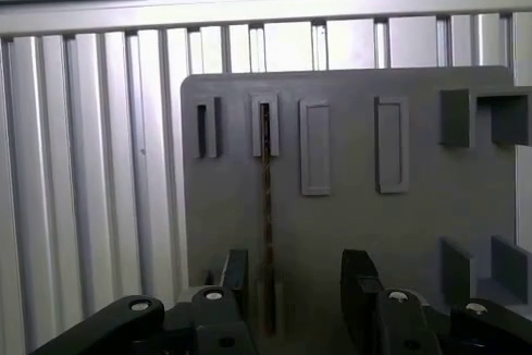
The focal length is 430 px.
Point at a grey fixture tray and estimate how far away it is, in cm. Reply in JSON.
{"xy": [393, 161], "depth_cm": 25.9}
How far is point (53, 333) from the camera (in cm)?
28.0
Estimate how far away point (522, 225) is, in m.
0.28
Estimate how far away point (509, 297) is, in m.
0.24
